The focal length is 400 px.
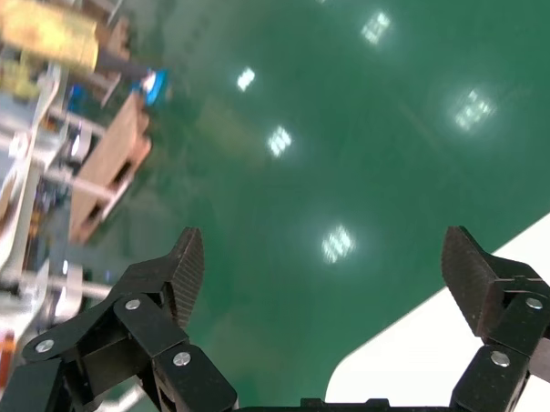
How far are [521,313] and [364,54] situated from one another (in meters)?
0.456

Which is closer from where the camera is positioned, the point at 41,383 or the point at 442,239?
the point at 41,383

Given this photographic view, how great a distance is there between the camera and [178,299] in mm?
130

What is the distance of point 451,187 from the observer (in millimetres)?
358

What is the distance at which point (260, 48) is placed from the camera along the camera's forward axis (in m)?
0.693

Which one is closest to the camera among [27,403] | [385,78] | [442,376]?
[27,403]

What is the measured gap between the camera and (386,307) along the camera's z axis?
37.5 centimetres

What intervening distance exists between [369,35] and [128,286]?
0.475m

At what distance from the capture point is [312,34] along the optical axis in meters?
0.591

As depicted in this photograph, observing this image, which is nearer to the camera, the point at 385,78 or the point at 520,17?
the point at 520,17

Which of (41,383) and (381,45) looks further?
(381,45)

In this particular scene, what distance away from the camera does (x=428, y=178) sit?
1.245 feet

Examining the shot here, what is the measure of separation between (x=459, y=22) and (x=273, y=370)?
0.436 meters

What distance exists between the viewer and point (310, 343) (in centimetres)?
43.5

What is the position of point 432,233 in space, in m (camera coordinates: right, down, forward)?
(0.147, 0.026, 0.361)

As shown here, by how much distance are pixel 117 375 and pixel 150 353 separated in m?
0.027

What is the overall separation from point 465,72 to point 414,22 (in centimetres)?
10.8

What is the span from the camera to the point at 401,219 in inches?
15.34

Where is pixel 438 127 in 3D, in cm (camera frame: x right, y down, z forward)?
(16.3, -7.8, 38.6)

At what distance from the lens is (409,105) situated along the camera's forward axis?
1.379 ft

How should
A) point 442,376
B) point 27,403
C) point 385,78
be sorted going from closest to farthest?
point 27,403
point 442,376
point 385,78

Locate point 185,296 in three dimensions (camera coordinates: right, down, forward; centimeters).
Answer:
(-3.1, 3.1, 13.8)

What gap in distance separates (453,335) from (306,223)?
223 mm
